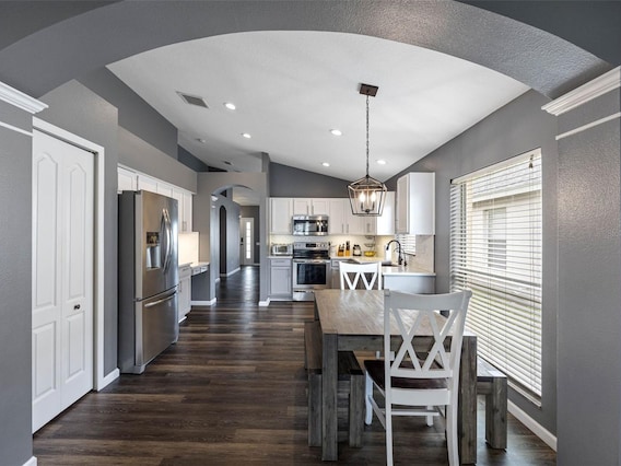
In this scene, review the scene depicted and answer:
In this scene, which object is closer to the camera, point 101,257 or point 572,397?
point 572,397

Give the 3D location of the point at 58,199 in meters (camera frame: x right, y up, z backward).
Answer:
(-1.86, 0.25, -2.53)

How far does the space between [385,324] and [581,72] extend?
4.90 ft

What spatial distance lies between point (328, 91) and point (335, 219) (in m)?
4.33

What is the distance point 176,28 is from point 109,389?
9.65 ft

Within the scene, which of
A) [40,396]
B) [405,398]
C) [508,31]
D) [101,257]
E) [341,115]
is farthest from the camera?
[341,115]

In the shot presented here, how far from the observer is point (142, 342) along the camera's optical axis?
340cm

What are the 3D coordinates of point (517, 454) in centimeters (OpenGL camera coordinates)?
(128, -138, -225)

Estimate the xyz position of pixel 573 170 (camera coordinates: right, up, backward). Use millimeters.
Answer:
(1239, 297, -1724)

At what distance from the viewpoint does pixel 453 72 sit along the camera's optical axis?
8.33ft

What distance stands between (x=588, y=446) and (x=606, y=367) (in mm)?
393

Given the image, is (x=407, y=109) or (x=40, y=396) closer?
(x=40, y=396)

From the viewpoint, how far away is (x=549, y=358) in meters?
2.36

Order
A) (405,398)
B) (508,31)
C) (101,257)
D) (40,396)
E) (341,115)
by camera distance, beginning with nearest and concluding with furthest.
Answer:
(508,31) → (405,398) → (40,396) → (101,257) → (341,115)

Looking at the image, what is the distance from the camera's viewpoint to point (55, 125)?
2455mm

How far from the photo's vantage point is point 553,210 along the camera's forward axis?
2.33 meters

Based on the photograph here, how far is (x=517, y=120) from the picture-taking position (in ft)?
8.87

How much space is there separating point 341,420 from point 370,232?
4983 millimetres

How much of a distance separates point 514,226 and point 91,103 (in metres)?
3.59

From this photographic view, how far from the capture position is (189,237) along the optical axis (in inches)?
249

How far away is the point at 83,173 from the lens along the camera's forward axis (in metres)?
2.83

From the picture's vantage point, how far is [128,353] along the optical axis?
11.0 ft

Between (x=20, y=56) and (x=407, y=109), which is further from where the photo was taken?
(x=407, y=109)
